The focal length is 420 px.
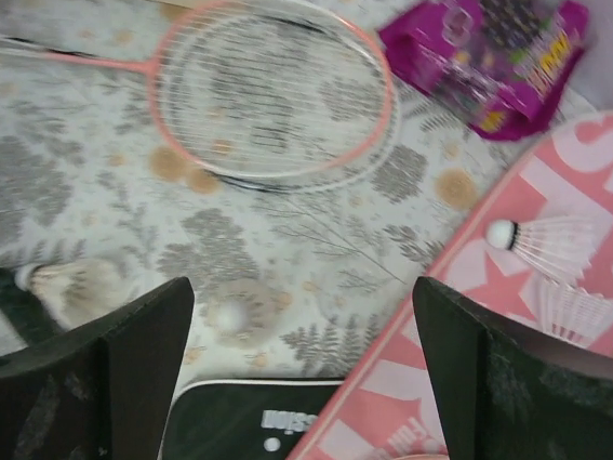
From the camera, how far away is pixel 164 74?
16.99 inches

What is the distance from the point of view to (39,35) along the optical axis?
0.451m

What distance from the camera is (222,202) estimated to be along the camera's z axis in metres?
0.414

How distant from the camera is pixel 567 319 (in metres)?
0.341

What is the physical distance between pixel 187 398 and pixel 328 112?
30.2 centimetres

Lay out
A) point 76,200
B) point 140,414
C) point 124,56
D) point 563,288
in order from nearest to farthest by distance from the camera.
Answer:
point 140,414 < point 563,288 < point 76,200 < point 124,56

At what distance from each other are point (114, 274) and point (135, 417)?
0.324 m

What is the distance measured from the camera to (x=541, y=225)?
0.360 meters

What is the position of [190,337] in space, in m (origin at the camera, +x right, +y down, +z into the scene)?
(-0.105, 0.097, 0.383)

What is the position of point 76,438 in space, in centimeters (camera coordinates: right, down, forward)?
(-4.1, 3.7, 7.5)

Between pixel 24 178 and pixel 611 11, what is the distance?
1.903 feet

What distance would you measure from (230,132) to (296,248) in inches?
5.33

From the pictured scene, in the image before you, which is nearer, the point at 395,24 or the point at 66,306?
the point at 66,306

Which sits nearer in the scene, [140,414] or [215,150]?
[140,414]

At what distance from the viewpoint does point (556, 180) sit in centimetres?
40.6

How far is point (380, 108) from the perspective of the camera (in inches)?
17.36

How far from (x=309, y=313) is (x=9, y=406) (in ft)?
1.115

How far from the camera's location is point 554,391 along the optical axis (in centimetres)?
6.5

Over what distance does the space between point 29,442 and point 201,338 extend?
1.087 ft

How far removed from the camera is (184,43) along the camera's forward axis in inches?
17.47

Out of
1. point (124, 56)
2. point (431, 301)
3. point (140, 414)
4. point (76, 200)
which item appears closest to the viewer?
point (140, 414)

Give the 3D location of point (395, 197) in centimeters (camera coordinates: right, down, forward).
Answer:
(8.8, -3.2, 42.0)
